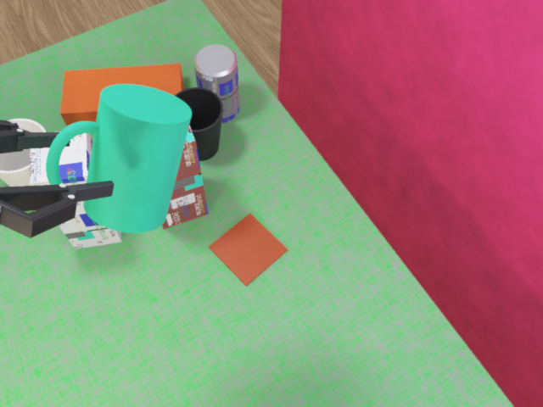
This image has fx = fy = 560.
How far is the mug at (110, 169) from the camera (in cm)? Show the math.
True span ≈ 12.3 cm
Edges: (97, 222), (132, 84)
Span in the image = √((132 − 97)² + (222 − 84)²) = 142 px
Distance from the camera = focal length × true span / span in the image = 560 × 12.3 / 142 = 48.5 cm
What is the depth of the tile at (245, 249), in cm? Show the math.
True span ≈ 8.2 cm
Edges: (227, 267), (267, 230)
Span in the image = √((267 − 227)² + (267 − 230)²) = 54 px
Distance from the camera = focal length × true span / span in the image = 560 × 8.2 / 54 = 85.0 cm
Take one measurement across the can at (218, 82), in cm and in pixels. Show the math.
True span ≈ 12.9 cm
Edges: (213, 45), (224, 122)
Span in the image = √((224 − 213)² + (122 − 45)²) = 78 px
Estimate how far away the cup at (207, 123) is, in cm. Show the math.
True span ≈ 10.3 cm
Edges: (193, 87), (217, 149)
Span in the image = √((217 − 193)² + (149 − 87)²) = 66 px
Distance from the camera = focal length × true span / span in the image = 560 × 10.3 / 66 = 87.4 cm
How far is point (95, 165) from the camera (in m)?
0.47
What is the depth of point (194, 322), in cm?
77.6
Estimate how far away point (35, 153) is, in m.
0.68
